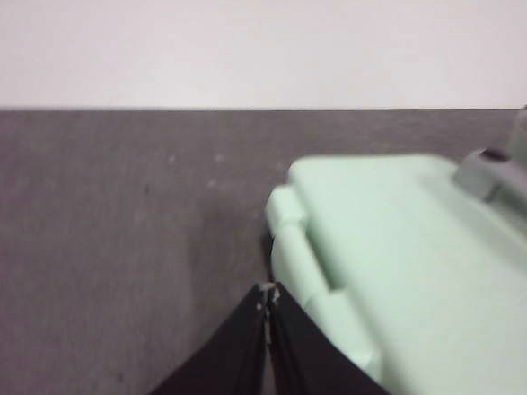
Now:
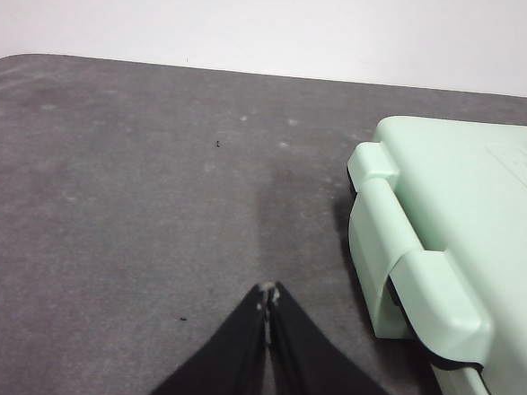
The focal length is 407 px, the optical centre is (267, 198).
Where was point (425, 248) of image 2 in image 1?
[331, 286]
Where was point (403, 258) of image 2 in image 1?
[310, 301]
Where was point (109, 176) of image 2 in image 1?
[38, 238]
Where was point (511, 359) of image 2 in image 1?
[394, 385]
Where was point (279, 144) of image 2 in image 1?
[208, 183]
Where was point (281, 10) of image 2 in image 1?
[199, 48]
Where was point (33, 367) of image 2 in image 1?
out of view
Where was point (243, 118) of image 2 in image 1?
[171, 159]
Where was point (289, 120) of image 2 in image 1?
[216, 156]
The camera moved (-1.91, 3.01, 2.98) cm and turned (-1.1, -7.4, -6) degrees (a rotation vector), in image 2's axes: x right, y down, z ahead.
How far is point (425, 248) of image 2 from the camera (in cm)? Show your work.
In image 1: (331, 286)
Lens distortion: small
With the camera's turn undone = (331, 286) rotated by (1.1, 7.4, 6) degrees = (376, 289)
Disparity in x = 376 - 425 = -49 px
Pixels from centre = 376 - 267 = 109 px
Depth = (focal length * move right - pixels from centre * move ahead) / disparity = (407 * (-1.91) - 109 * 2.98) / (-49) = (-777.37 - 324.82) / (-49) = -1102.19 / (-49) = 22.5 cm
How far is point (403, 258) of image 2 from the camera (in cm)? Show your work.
In image 1: (310, 301)
Lens distortion: small
With the camera's turn undone = (310, 301) rotated by (1.1, 7.4, 6) degrees = (353, 302)
Disparity in x = 353 - 403 = -50 px
Pixels from centre = 353 - 267 = 86 px
Depth = (focal length * move right - pixels from centre * move ahead) / disparity = (407 * (-1.91) - 86 * 2.98) / (-50) = (-777.37 - 256.28) / (-50) = -1033.65 / (-50) = 20.7 cm
